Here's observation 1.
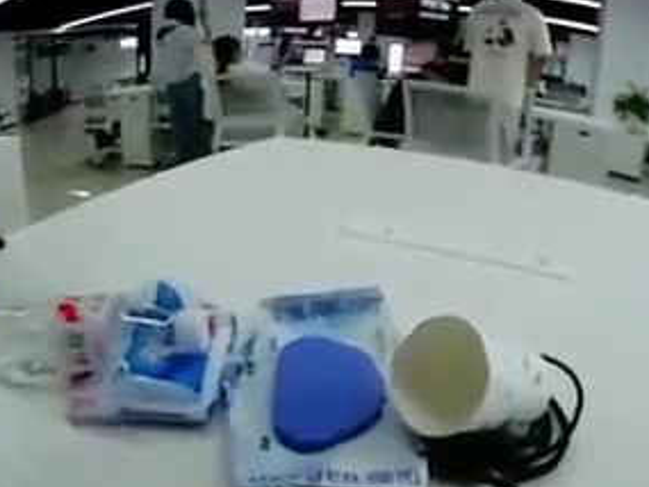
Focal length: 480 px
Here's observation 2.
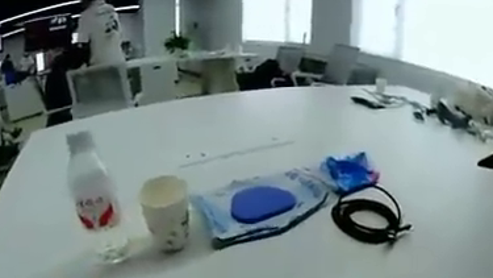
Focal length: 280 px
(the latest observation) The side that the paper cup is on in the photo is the left.
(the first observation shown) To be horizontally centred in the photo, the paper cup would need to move left.
